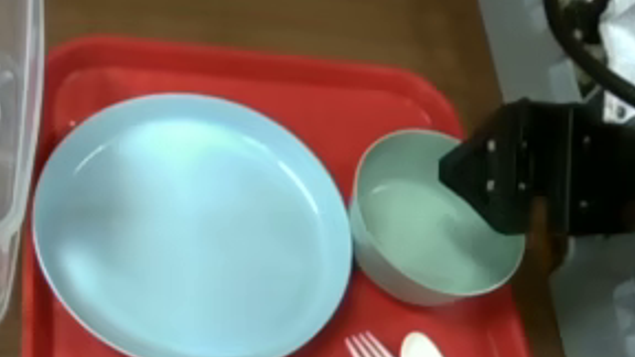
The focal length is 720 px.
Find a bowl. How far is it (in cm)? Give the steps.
Location: (435, 258)
Edges: (370, 146), (471, 296)
Apparent span = √((471 - 370)² + (296 - 146)²) = 181 px
Physical span ≈ 11.6 cm
Distance = focal length × physical span / apparent span = 720 × 11.6 / 181 = 46.1 cm
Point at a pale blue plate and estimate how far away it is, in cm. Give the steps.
Location: (190, 228)
Edges: (34, 234), (349, 234)
Apparent span = 349 - 34 = 315 px
Physical span ≈ 18.5 cm
Distance = focal length × physical span / apparent span = 720 × 18.5 / 315 = 42.3 cm
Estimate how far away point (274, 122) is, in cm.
46.9
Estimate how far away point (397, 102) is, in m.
0.545
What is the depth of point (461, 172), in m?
0.408
